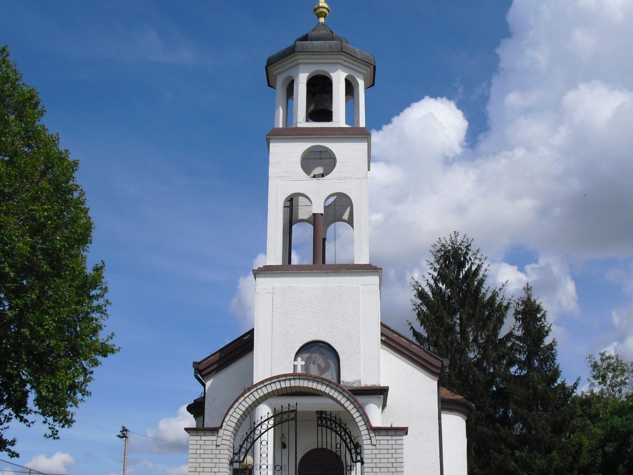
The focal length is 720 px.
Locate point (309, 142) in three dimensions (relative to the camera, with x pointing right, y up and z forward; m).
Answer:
(-0.15, 2.20, 16.60)

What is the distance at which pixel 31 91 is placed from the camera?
53.2 ft

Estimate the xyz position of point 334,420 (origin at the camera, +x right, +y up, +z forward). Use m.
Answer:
(0.26, -2.63, 10.30)

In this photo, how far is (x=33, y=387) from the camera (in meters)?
14.6

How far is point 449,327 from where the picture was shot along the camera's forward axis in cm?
3169

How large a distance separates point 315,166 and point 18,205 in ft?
23.2

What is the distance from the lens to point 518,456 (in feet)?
92.0

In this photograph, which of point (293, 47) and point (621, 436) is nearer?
point (293, 47)

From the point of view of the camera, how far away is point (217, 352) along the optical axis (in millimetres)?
16730

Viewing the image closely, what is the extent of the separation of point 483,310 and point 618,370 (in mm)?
13965

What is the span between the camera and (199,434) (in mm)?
10449

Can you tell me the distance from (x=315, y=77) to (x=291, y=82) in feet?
2.04

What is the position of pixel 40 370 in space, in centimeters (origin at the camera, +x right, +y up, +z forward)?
(-563, -271, 1470)

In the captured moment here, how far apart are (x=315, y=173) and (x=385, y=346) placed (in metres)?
4.64

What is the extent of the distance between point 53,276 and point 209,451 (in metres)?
6.38

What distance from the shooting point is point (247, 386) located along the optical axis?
1628 centimetres

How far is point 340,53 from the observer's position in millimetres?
17198

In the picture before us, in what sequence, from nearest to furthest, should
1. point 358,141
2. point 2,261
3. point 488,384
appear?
point 2,261, point 358,141, point 488,384

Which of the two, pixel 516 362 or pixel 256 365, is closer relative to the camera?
pixel 256 365

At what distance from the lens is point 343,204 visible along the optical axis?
18.4 m

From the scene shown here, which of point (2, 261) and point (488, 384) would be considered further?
point (488, 384)

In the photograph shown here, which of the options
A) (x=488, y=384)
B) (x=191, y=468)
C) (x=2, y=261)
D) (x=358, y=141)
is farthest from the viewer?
(x=488, y=384)

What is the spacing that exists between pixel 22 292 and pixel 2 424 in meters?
3.15
